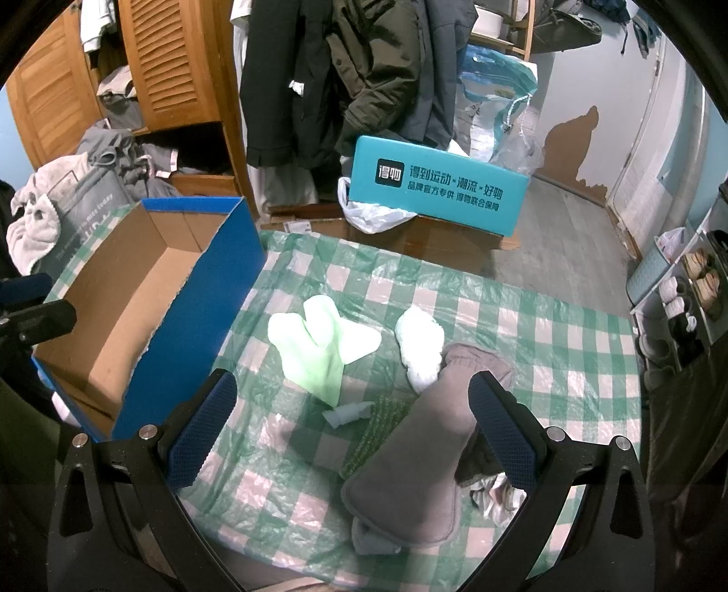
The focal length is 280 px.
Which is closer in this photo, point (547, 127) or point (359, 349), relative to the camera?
point (359, 349)

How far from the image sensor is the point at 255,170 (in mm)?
710

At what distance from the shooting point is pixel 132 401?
0.164 meters

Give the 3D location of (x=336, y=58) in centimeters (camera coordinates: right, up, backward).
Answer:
(-3.3, 49.8, -43.6)

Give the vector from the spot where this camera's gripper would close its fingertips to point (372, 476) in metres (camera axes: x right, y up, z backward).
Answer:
(0.015, -0.107, -0.059)

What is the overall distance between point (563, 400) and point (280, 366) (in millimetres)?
360

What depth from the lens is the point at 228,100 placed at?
605 millimetres

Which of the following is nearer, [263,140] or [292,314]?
[292,314]

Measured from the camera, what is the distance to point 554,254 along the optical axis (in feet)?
3.025

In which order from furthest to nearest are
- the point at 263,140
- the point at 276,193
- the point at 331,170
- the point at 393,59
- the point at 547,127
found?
the point at 547,127, the point at 331,170, the point at 276,193, the point at 263,140, the point at 393,59

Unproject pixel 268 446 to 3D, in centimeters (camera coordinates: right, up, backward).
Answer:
(-8.7, -15.6, -24.8)

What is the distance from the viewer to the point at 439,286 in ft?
1.173

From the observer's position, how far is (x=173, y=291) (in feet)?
1.205

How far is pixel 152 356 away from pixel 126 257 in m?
0.264

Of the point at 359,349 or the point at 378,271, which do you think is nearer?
the point at 359,349

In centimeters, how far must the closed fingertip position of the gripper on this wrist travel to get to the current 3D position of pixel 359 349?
19.1

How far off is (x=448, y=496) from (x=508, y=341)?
21.2cm

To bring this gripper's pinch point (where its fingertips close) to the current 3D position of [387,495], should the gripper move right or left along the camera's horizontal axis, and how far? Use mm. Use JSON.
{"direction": "right", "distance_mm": 27}

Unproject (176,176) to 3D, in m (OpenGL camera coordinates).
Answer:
(-0.673, 0.454, -0.851)

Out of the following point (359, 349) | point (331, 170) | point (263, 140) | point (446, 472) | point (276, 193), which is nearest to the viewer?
point (446, 472)

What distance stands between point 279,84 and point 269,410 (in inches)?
23.83

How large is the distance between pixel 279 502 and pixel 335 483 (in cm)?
6.0

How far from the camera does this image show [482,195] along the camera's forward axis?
18.67 inches

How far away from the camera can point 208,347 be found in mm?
282

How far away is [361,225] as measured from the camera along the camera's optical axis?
1.817 ft

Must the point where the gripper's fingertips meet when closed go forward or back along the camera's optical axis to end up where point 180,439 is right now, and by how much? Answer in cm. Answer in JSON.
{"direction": "back", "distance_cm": 6.8}

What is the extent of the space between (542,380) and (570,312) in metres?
0.118
